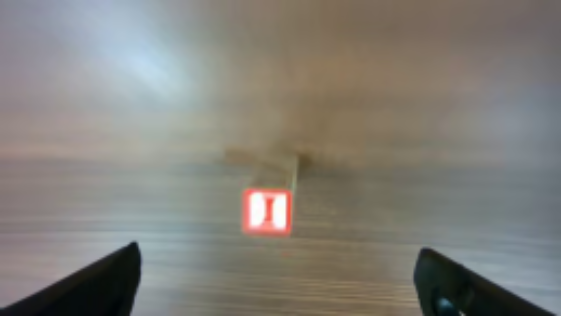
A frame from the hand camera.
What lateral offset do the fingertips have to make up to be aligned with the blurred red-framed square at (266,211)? 0.008 metres left
